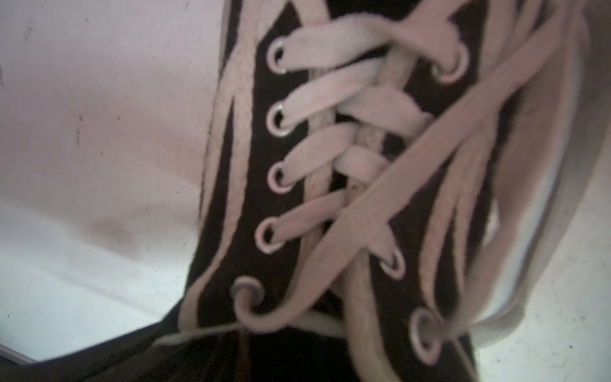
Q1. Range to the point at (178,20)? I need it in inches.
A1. approx. 4.0 in

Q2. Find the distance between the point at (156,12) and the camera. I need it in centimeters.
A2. approx. 10.3 cm

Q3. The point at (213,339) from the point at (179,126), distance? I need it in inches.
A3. approx. 3.9 in

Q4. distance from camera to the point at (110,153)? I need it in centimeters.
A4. approx. 12.8 cm

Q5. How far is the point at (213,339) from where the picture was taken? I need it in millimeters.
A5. approx. 64 mm

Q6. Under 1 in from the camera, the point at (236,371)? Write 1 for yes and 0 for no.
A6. 0

